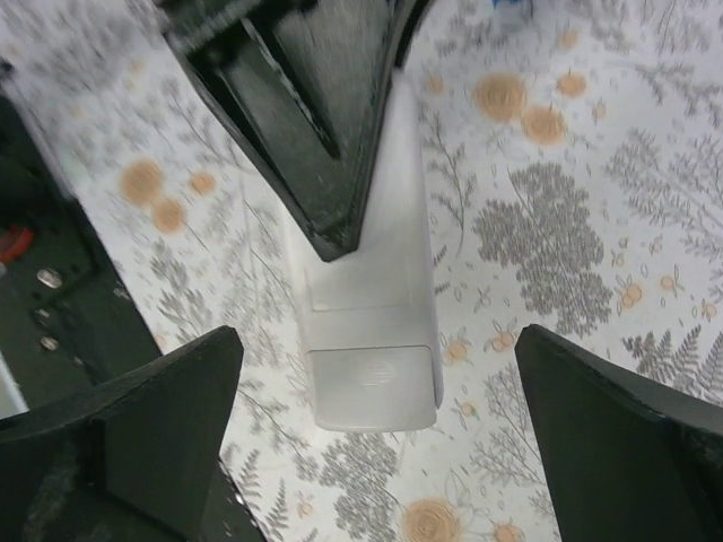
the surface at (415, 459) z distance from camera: 35 centimeters
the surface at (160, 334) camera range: 40 centimeters
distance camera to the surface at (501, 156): 37 centimeters
